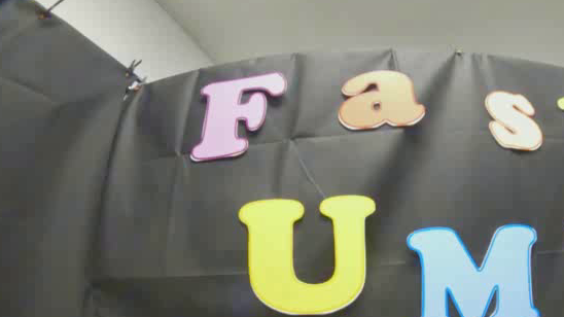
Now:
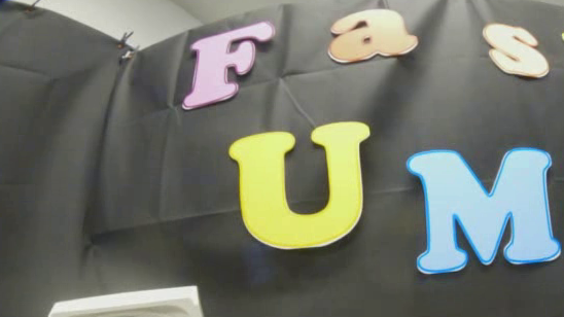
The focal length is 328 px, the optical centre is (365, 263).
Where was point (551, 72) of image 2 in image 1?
[543, 144]
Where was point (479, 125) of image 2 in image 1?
[474, 200]
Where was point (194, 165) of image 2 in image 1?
[200, 221]
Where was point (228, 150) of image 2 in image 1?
[238, 213]
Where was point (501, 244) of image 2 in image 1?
[487, 313]
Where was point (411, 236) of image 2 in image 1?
[407, 305]
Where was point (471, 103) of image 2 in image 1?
[469, 178]
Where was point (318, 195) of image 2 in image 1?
[324, 265]
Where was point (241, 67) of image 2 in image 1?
[252, 122]
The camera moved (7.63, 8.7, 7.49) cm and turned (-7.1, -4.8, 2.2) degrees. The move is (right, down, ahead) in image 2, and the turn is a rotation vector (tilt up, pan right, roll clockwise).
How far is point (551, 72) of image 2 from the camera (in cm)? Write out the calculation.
In image 1: (543, 144)
Lens distortion: too large to triangulate
Depth ≈ 70.7 cm
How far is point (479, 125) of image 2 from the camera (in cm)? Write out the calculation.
In image 1: (474, 200)
Lens distortion: too large to triangulate
Depth ≈ 74.6 cm
